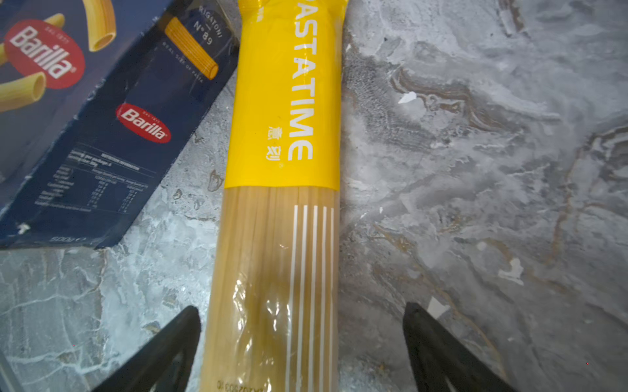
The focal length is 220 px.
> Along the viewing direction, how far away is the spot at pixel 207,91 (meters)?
approx. 0.177m
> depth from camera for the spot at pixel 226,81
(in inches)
approx. 7.5in
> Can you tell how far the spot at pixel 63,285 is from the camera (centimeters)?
approx. 18.1cm
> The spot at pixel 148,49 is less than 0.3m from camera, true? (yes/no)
yes
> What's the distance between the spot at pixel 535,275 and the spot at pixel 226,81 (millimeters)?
approx. 244mm
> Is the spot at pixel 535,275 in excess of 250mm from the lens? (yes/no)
no
